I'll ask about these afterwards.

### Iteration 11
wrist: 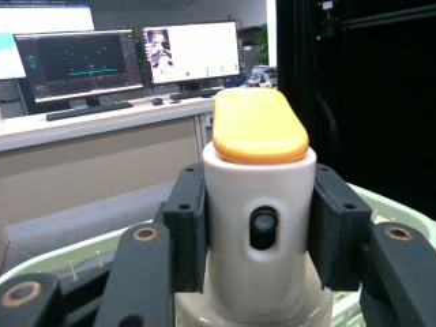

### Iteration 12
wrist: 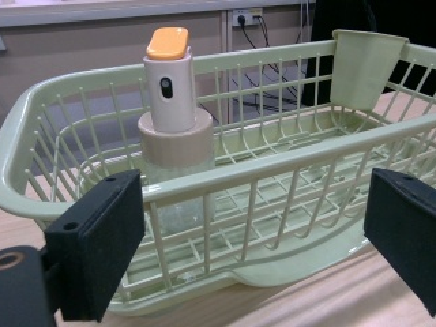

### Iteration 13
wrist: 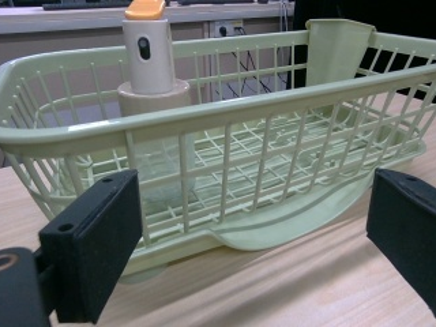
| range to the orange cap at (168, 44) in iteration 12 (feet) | 0.7 |
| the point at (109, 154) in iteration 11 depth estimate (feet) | 4.9 |
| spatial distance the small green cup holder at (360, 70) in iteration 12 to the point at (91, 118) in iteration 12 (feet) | 1.1 |
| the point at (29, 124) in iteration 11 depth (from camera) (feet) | 4.7 |
